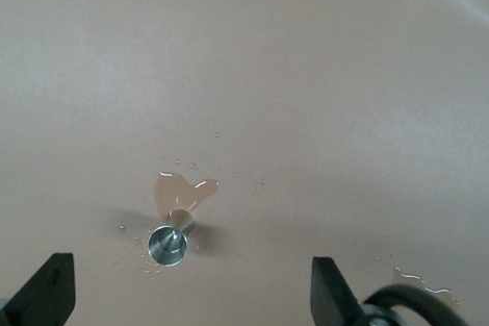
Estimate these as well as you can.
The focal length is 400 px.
1. how far left or right do the fingers have to go to be in line with the brown spill at (175, 193)
Give it in centimetres.
left by 5.5 cm
2. How far should the end effector advance along its axis to be level with the brown spill at (175, 193) in centimetres?
42.8 cm
